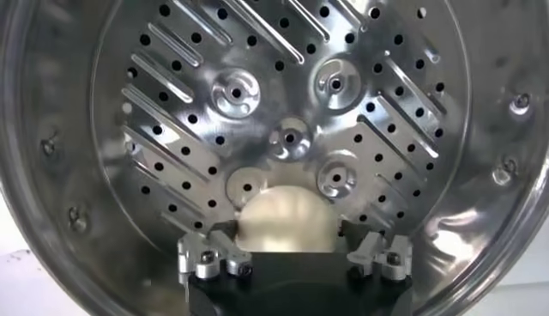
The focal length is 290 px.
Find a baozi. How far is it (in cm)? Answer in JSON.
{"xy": [283, 221], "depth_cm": 22.6}
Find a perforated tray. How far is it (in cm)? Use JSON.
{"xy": [172, 94], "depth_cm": 19.8}
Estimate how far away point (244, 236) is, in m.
0.229
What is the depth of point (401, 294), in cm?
13.3
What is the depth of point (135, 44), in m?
0.185
